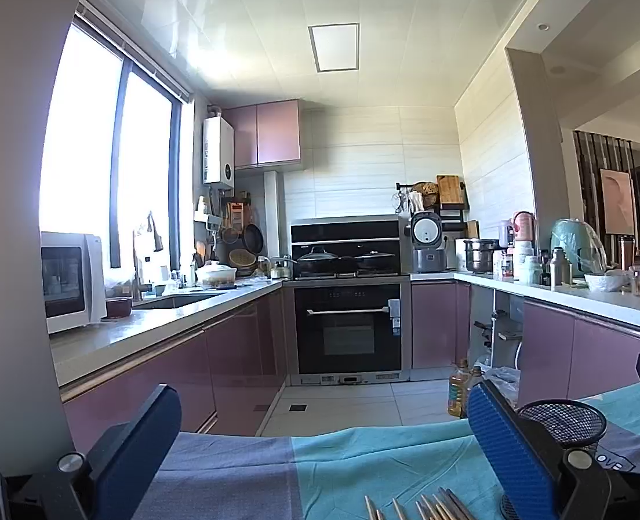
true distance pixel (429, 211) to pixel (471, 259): 0.7 m
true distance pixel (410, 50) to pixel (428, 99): 0.9 m
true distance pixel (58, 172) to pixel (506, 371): 2.3 m
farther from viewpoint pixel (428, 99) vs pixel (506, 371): pixel (428, 99)
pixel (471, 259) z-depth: 2.2 m
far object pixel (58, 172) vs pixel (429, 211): pixel (429, 211)
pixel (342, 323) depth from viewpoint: 2.5 m
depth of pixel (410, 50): 2.0 m
